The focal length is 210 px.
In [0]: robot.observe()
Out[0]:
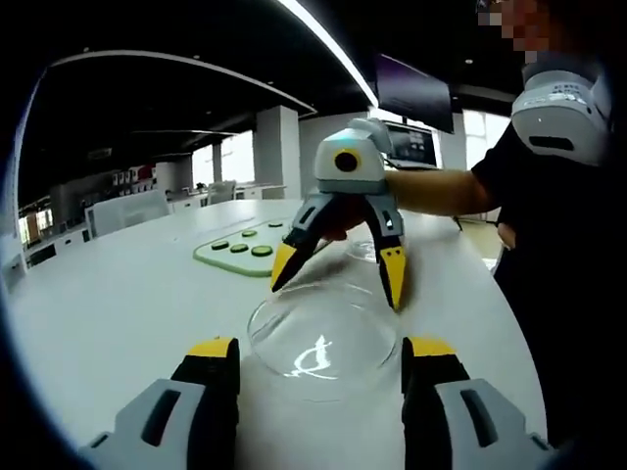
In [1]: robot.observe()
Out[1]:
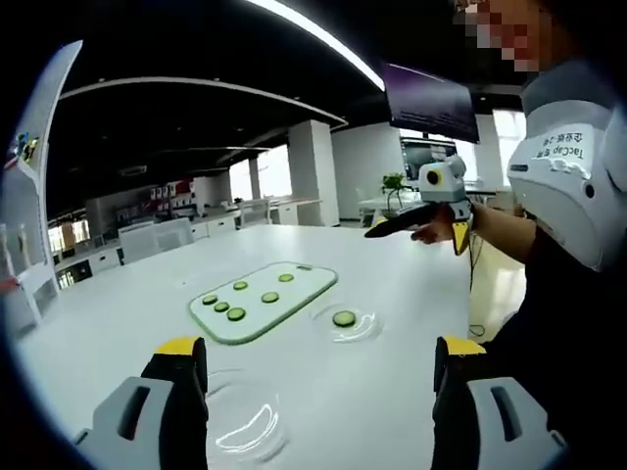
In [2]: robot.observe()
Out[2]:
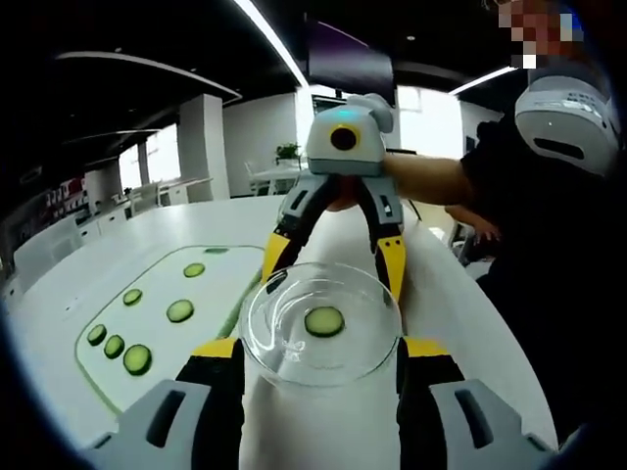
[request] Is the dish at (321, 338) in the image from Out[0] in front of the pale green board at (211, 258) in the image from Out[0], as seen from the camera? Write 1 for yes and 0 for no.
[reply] 1
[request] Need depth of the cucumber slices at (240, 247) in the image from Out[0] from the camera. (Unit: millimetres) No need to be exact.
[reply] 313 mm
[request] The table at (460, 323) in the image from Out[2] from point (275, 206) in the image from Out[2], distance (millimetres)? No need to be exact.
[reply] 546 mm
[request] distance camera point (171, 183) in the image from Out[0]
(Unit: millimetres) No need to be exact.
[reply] 5175 mm
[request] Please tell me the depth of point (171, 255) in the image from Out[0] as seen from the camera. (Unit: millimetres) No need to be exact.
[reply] 308 mm
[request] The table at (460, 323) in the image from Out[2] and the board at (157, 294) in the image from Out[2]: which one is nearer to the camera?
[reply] The table
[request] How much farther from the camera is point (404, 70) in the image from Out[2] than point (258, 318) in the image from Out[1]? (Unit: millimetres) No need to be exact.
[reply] 2656 mm
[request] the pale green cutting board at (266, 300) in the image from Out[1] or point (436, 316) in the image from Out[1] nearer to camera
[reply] Point (436, 316) in the image from Out[1]
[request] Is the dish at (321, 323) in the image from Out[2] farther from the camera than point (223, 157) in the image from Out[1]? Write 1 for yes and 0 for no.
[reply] 0
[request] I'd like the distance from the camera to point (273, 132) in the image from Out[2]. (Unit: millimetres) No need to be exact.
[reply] 4323 mm
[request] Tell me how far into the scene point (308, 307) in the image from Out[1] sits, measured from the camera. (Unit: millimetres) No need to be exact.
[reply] 333 mm
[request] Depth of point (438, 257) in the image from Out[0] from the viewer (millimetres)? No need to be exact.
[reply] 276 mm
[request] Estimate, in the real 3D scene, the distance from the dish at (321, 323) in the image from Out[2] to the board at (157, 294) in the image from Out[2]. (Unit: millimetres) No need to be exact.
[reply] 208 mm
